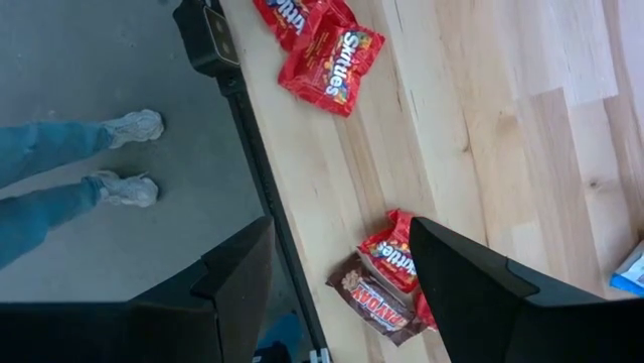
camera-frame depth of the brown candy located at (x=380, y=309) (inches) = 12
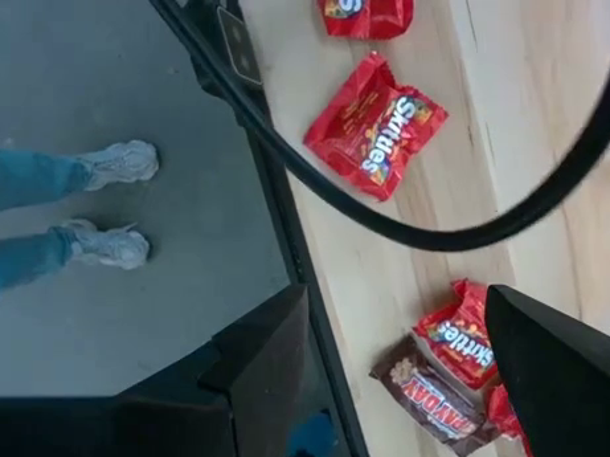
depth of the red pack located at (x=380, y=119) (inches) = 11
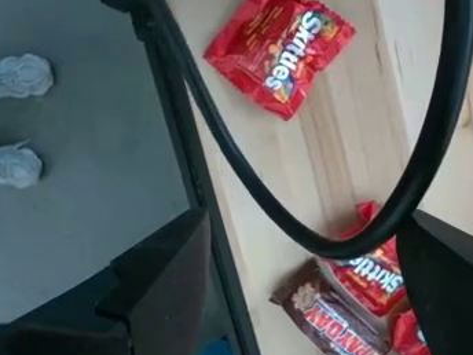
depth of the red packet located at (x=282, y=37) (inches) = 11
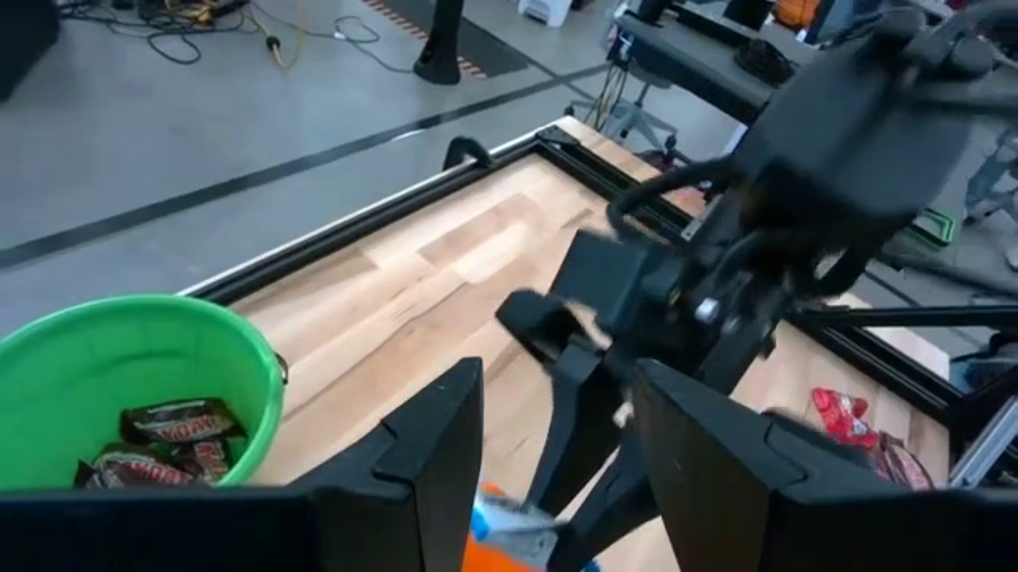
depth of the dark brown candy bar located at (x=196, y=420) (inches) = 15
